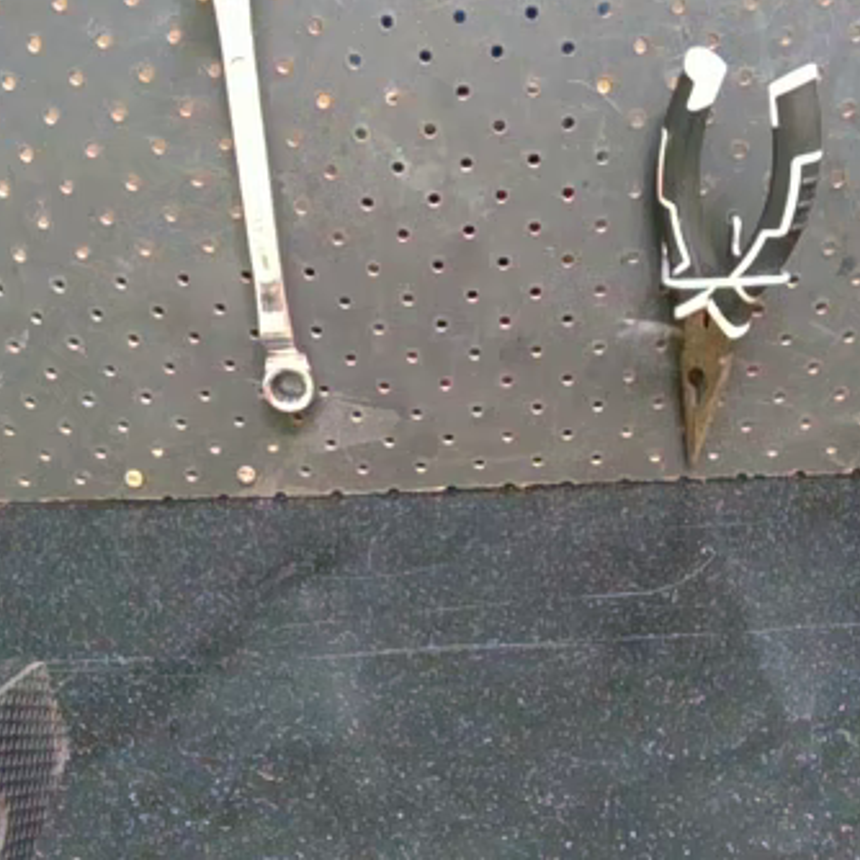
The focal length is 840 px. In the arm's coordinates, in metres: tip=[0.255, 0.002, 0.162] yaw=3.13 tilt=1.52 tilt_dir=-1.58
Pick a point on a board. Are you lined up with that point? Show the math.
Board: pixel (472, 320)
Spot straight below the gripper: below the picture
Gap right in the picture ≈ -0.006 m
Gap up in the picture ≈ 0.249 m
Picture right, in the arm's axes = (cos(yaw), sin(yaw)) = (cos(3.13), sin(3.13)) = (-1.000, 0.012)
Picture up, in the arm's axes = (-sin(yaw), cos(yaw)) = (-0.012, -1.000)
Move = gap right × picture right + gap up × picture up = -0.006 × (-1.000, 0.012) + 0.249 × (-0.012, -1.000) = (0.003, -0.249) m
Target = tip + move = (0.255, 0.002) + (0.003, -0.249) = (0.258, -0.247) m
Distance to move = √(0.003² + (-0.249)²) = 0.249 m
Lined up (within 0.02 m)? 0.249 ≥ 0.02, so no
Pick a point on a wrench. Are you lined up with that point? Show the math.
Wrench: pixel (256, 168)
Spot straight below the gripper: below the picture
Gap right in the picture ≈ -0.084 m
Gap up in the picture ≈ 0.238 m
Picture right, in the arm's axes = (cos(yaw), sin(yaw)) = (cos(3.13), sin(3.13)) = (-1.000, 0.012)
Picture up, in the arm's axes = (-sin(yaw), cos(yaw)) = (-0.012, -1.000)
Move = gap right × picture right + gap up × picture up = -0.084 × (-1.000, 0.012) + 0.238 × (-0.012, -1.000) = (0.081, -0.239) m
Target = tip + move = (0.255, 0.002) + (0.081, -0.239) = (0.336, -0.237) m
Distance to move = √(0.081² + (-0.239)²) = 0.252 m
Lined up (within 0.02 m)? 0.252 ≥ 0.02, so no
